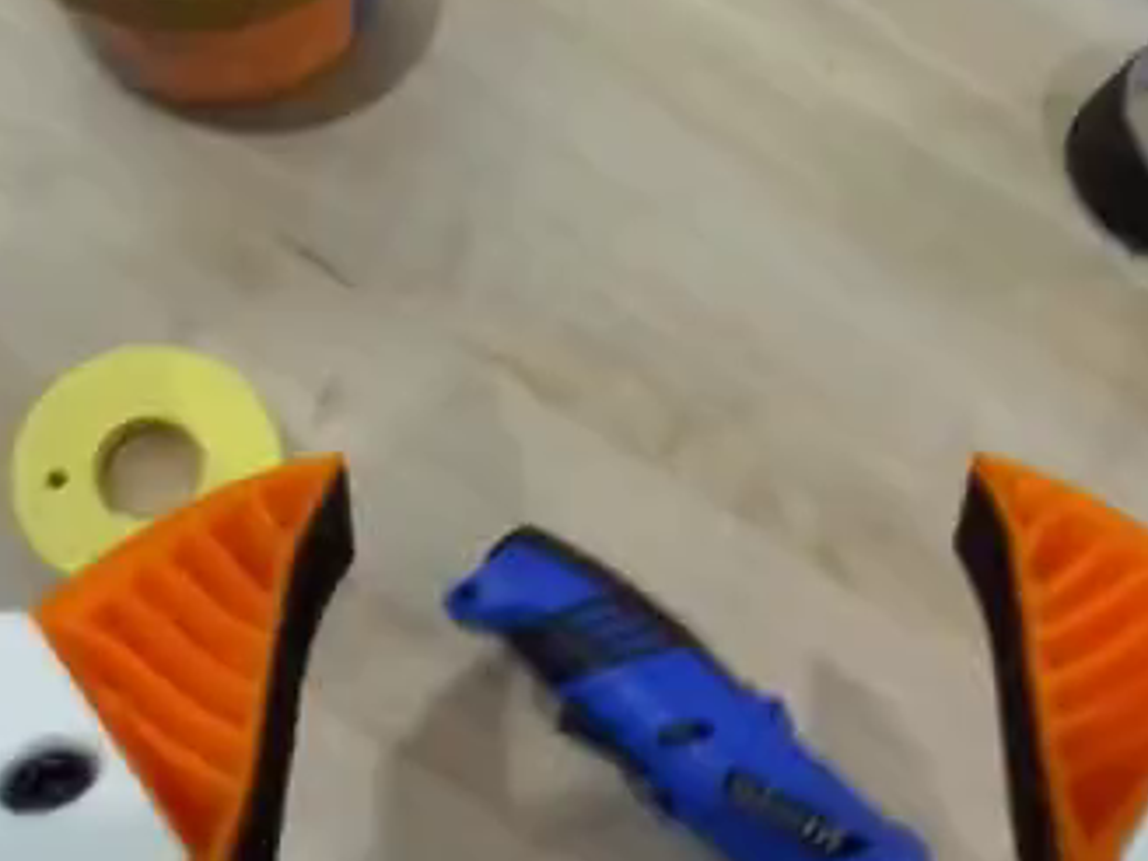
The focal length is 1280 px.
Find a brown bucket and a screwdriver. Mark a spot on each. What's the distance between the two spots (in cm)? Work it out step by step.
Brown bucket: pixel (208, 40), depth ≈ 42.4 cm
Screwdriver: pixel (698, 736), depth ≈ 42.1 cm
Offset across the image ≈ 28.1 cm
Depth offset = 42.4 − 42.1 = 0.3 cm
Distance = √(offset across the image² + depth offset²) = √(28.1² + 0.3²) = 28.1 cm
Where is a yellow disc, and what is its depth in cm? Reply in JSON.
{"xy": [138, 386], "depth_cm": 44.6}
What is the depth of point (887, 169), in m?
0.534
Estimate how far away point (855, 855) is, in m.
0.418
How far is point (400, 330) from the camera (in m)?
0.483
